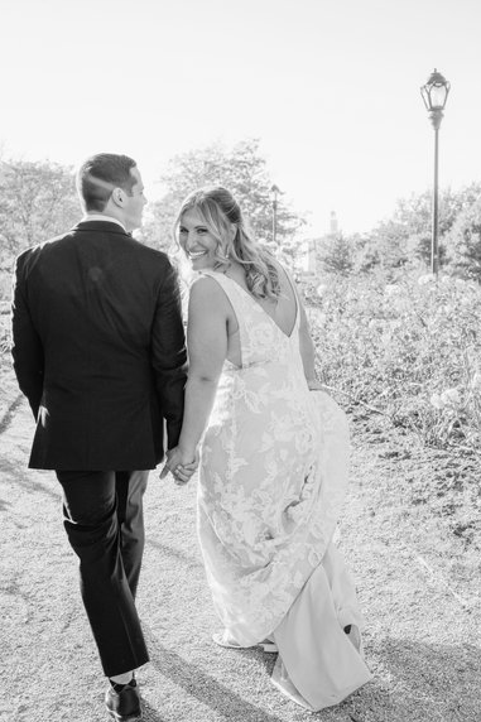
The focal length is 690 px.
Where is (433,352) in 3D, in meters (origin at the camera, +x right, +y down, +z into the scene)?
(1.87, -0.08, 6.64)

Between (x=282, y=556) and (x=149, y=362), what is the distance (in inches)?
37.3

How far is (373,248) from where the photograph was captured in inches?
1905

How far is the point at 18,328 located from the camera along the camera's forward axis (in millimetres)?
2511

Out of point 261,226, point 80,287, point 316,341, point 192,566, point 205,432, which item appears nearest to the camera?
point 80,287

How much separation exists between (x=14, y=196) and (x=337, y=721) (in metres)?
39.3

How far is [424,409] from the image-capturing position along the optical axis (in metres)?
5.71

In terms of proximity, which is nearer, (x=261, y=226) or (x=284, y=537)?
(x=284, y=537)

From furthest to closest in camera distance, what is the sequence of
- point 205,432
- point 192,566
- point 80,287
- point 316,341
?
1. point 316,341
2. point 192,566
3. point 205,432
4. point 80,287

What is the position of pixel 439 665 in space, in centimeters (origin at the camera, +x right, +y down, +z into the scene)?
(80, 123, 276)

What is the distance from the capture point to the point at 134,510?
8.86 ft

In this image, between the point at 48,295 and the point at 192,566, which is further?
the point at 192,566

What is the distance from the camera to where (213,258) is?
8.89ft

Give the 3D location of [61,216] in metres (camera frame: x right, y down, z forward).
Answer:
(-10.26, -8.27, 39.52)

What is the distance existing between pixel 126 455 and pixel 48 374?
0.40 meters

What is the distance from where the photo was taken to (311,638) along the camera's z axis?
2.65m

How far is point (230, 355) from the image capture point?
8.97 feet

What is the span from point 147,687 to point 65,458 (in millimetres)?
1011

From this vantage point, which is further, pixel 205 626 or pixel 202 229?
pixel 205 626

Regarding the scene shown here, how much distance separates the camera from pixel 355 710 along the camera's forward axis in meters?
2.52

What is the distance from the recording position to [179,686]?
2705mm

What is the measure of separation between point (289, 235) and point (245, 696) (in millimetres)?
44108

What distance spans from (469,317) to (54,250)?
16.6 feet
